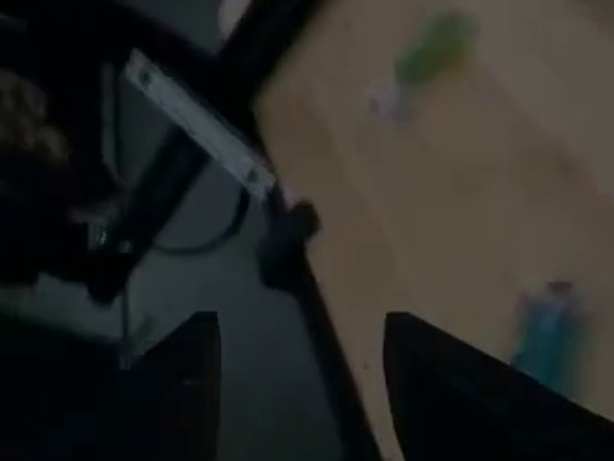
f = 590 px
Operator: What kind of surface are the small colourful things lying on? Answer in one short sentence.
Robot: They are lying on a light brown surface that looks like wood.
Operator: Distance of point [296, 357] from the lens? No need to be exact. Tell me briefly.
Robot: 357 mm from the camera.
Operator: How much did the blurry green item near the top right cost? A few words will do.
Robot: Can't tell from the photo.
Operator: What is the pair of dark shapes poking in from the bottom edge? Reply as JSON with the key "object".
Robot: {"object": "gripper fingers"}
